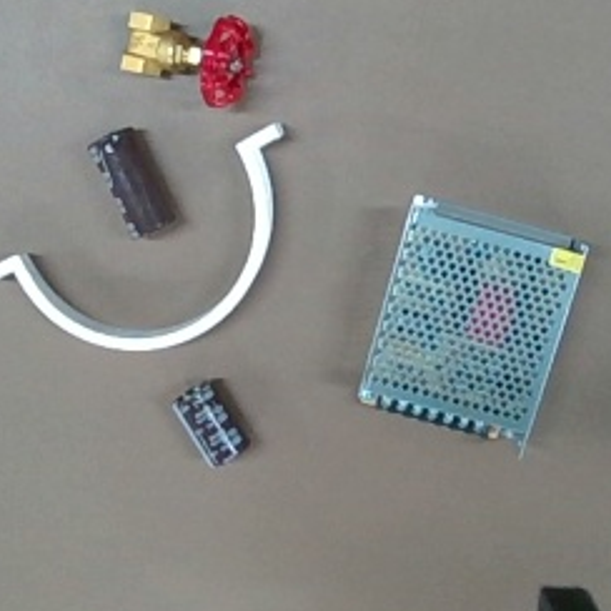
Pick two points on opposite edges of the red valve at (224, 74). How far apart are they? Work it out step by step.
Real span ≈ 4.8 cm
Endpoints: (218, 105), (235, 19)
Apparent span = √((235 − 218)² + (105 − 19)²) = 88 px
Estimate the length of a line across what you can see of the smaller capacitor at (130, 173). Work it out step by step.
Real span ≈ 6.3 cm
Endpoints: (110, 132), (160, 231)
Apparent span = √((160 − 110)² + (231 − 132)²) = 111 px
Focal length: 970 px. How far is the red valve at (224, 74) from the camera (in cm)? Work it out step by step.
Distance = focal length × real span ÷ apparent span = 970 × 4.8 ÷ 88 = 52.9 cm
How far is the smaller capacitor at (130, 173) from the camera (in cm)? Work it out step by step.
Distance = focal length × real span ÷ apparent span = 970 × 6.3 ÷ 111 = 55.1 cm
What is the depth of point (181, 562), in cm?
62.5
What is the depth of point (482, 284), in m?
0.553
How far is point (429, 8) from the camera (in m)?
0.559
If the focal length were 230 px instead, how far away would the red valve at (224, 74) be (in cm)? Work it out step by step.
Distance = focal length × real span ÷ apparent span = 230 × 4.8 ÷ 88 = 12.5 cm
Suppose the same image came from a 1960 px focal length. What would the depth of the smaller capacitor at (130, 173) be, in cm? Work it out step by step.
Distance = focal length × real span ÷ apparent span = 1960 × 6.3 ÷ 111 = 111.2 cm
